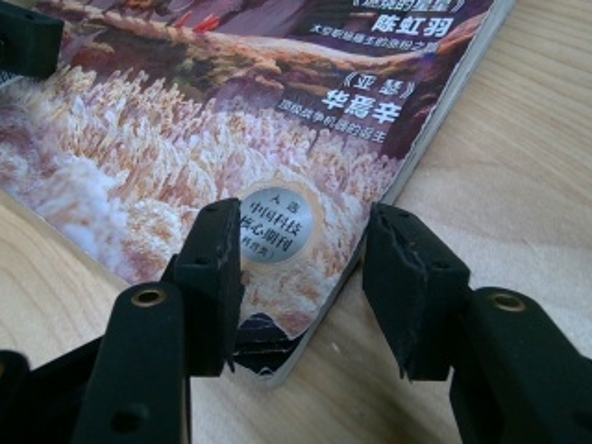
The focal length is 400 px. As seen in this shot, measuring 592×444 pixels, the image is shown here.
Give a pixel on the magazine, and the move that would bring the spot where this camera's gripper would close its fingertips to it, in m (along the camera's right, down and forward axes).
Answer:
(185, 139), offset (-0.039, -0.034, 0.021)

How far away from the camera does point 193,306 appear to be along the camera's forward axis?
0.229 feet

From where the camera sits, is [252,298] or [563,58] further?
[563,58]

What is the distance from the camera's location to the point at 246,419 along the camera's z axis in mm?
101

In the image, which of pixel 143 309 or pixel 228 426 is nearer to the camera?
pixel 143 309

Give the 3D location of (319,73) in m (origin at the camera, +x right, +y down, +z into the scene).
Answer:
(0.007, -0.046, 0.124)

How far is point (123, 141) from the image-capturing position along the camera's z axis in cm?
13.8

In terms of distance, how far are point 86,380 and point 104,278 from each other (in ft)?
0.215

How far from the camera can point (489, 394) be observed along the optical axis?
6.2 centimetres

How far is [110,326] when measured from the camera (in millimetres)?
59

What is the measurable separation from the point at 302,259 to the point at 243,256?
0.015m

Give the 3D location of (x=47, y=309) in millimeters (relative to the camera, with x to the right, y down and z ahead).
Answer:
(-77, 27, 119)

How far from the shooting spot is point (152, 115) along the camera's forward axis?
0.140 metres

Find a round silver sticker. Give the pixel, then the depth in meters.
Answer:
(276, 226), 0.101 meters

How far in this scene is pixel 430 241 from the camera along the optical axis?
0.077 metres

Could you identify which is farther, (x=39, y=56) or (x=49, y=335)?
(x=39, y=56)

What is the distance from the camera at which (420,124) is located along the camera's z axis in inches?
4.30

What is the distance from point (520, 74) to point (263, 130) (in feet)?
0.284

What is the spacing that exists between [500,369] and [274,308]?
0.050 meters
